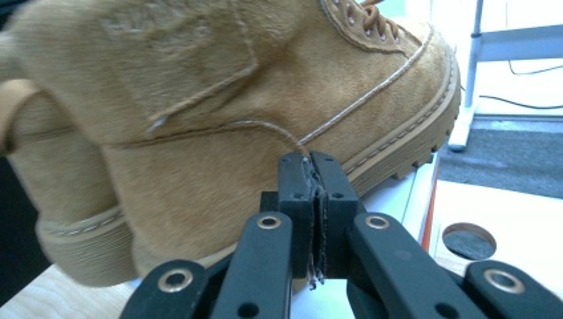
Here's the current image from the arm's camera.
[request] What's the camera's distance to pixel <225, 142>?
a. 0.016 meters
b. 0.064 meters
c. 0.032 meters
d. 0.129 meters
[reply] d.
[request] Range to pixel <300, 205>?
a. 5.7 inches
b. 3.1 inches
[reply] b.
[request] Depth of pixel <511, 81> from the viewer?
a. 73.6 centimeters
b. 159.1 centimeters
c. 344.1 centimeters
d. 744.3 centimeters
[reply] b.
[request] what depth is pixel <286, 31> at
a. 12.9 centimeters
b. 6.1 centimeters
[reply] a.
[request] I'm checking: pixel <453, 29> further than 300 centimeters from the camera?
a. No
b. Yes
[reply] a.
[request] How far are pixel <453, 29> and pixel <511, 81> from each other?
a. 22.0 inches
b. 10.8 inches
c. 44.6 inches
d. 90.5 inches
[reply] a.
